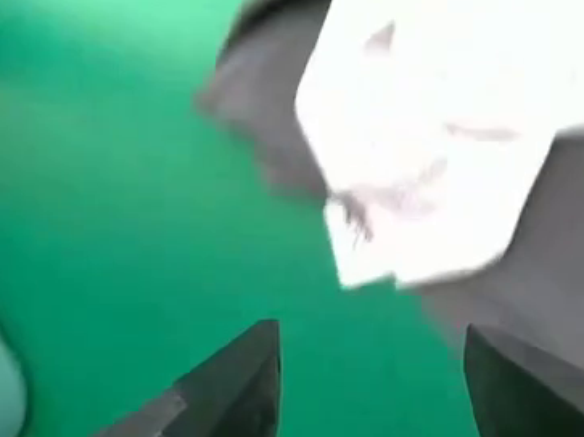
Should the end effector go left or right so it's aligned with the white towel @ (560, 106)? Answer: Right
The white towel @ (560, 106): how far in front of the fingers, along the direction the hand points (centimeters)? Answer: 9.3 centimetres
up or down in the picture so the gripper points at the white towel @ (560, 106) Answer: Up
